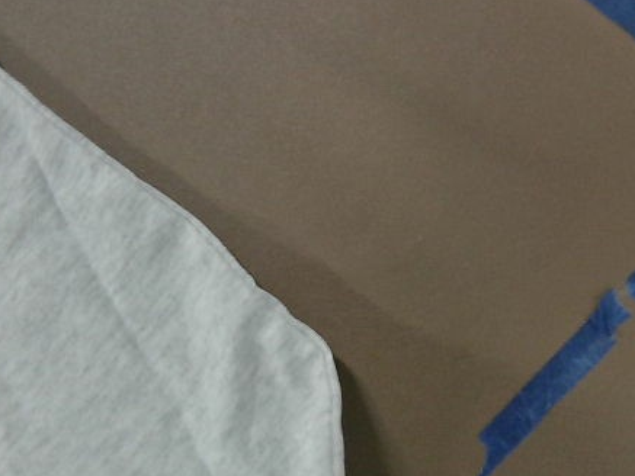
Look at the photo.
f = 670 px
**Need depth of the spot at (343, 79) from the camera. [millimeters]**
About 207 mm.

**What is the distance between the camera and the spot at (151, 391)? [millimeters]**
About 207 mm.

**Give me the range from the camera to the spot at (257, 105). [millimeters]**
About 211 mm.

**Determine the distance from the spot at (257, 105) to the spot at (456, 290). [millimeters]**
About 84 mm.

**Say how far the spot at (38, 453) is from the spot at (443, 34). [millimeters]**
About 182 mm.

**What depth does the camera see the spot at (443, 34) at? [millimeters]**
About 204 mm.

